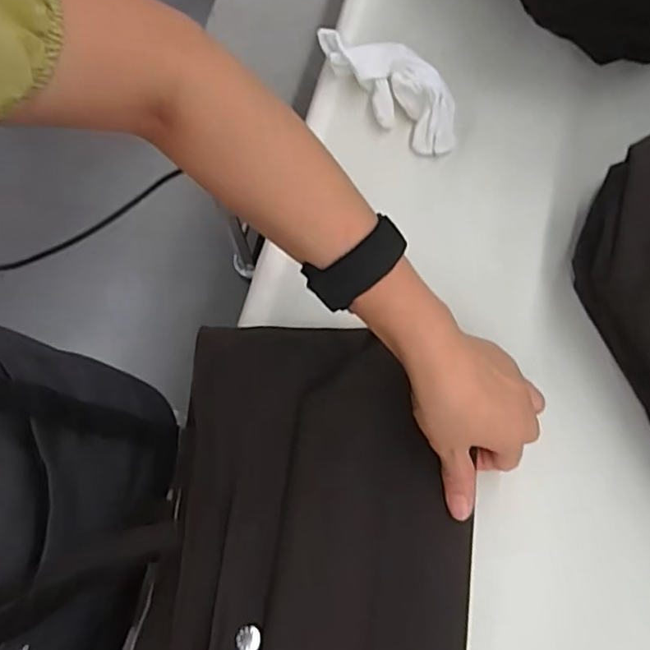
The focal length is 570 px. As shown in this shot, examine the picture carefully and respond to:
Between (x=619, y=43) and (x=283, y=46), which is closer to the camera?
(x=619, y=43)

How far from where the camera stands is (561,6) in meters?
0.386

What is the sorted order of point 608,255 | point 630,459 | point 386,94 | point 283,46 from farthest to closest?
1. point 283,46
2. point 386,94
3. point 630,459
4. point 608,255

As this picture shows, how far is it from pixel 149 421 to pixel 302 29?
70.8 cm

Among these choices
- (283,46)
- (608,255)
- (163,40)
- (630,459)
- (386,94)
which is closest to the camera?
(163,40)

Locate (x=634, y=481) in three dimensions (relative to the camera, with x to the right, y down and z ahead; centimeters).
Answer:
(24.3, 12.0, 44.4)

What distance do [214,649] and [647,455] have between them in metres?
0.339

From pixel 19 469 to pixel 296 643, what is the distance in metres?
0.218

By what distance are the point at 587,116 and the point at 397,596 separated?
43.1cm

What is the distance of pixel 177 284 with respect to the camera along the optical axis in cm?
161.3

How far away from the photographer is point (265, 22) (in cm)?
95.8

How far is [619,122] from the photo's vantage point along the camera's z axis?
48.5 centimetres

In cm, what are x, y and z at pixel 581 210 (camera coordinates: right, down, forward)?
(22.3, -10.0, 47.3)

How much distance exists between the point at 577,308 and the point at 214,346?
291 mm

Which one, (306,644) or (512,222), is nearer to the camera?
(306,644)

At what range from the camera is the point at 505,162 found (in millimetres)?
488

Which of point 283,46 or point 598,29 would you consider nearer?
point 598,29

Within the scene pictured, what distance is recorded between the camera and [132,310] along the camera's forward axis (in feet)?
5.331

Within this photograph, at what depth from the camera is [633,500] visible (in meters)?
0.451

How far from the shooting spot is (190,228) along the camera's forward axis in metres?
1.573

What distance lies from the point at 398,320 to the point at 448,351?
4.0 cm

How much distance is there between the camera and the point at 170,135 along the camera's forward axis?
0.269m

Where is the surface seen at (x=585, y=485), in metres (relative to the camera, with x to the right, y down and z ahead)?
(0.213, 0.128, 0.466)
